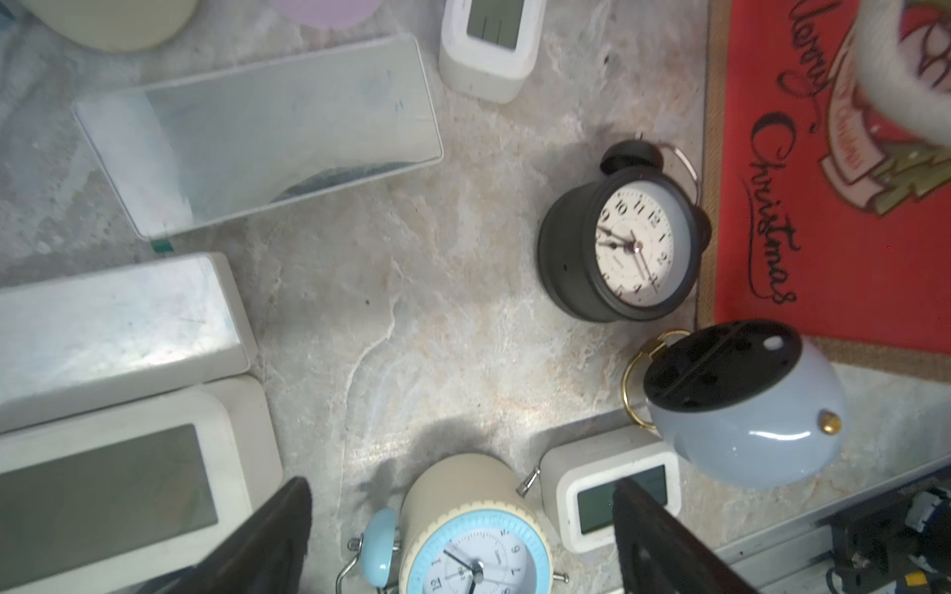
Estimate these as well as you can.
Q1. Give me the depth of the pale-blue dial.
A1. 7.0 inches

Q2. closer to the fingers: the small white digital clock located at (x=488, y=46) or the blue-grey dome clock located at (x=746, y=426)
A2. the blue-grey dome clock

Q3. The black twin-bell alarm clock located at (x=611, y=247) — how far ahead of the fingertips along the approach axis?
A3. 4.8 inches

Q4. What's the remaining forward stroke to the tan-edged canvas bag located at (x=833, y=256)?
A4. 4.3 inches

Q5. Along the approach axis only, how far from the fingertips to the larger digital clock located at (x=119, y=488)?
A5. 1.2 inches

Q6. Is the gripper pointing at the pale-blue dial tightly enough, meaning within 2 inches?
A6. no

Q7. Work out how much the end effector should move sideways and vertically to point at the tan-edged canvas bag.
A7. right 7.8 inches, up 1.1 inches

